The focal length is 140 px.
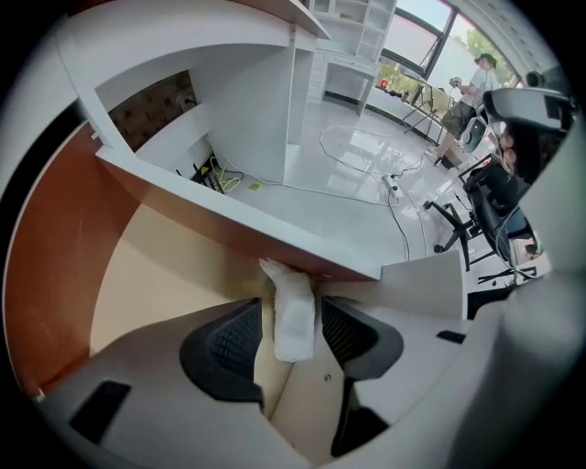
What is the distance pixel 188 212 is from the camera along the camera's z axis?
8.7 centimetres

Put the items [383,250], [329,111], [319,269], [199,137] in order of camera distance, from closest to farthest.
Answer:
[319,269] → [199,137] → [383,250] → [329,111]

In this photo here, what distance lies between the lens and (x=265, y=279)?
153 mm

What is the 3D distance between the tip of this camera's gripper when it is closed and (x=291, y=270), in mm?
28

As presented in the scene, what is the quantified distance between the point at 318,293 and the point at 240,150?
77.0 centimetres

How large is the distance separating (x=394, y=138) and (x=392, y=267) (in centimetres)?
230.0

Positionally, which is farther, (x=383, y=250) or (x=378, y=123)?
(x=378, y=123)

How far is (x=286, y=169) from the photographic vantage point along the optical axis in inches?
33.78

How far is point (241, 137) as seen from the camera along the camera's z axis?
576 millimetres

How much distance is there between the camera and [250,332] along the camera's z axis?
0.08 meters

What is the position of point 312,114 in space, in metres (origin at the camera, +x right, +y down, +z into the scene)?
(0.244, -1.430, 1.371)

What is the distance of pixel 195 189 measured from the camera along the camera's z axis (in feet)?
0.23

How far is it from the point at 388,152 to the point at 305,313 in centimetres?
176.0

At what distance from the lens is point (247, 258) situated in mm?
156

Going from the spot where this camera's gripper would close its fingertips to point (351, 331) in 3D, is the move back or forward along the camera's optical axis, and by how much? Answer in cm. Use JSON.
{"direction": "back", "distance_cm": 4.8}

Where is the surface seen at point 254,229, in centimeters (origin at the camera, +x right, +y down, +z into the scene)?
(-2.2, -0.1, 7.6)

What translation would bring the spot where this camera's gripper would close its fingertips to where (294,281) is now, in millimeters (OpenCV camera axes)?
(-6, -6, 16)

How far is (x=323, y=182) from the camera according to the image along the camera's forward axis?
853 millimetres

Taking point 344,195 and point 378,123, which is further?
point 378,123

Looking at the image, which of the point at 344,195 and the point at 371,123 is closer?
the point at 344,195

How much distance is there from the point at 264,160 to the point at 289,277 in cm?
70.6

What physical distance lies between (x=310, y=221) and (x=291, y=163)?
459mm

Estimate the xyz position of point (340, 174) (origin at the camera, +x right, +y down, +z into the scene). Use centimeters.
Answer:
(33.6, -40.5, 90.8)

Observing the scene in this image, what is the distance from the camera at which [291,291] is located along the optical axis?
0.12 meters

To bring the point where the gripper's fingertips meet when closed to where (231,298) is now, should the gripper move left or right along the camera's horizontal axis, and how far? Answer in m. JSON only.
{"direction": "left", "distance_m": 0.076}

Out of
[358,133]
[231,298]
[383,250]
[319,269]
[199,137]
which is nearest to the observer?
[319,269]

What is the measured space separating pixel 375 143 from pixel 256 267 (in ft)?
5.85
